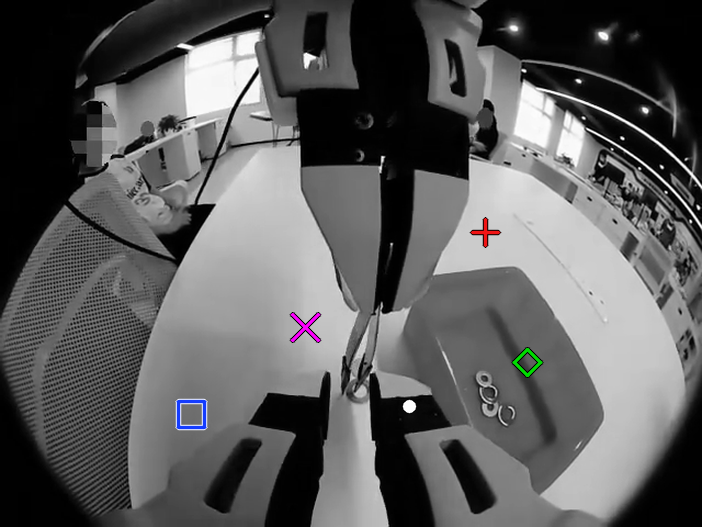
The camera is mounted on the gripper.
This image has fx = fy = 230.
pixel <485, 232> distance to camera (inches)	12.8
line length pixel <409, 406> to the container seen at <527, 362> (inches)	6.3
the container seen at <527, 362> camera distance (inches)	6.0
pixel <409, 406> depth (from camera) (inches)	2.9
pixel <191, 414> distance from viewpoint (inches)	4.4
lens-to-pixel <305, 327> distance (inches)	7.3
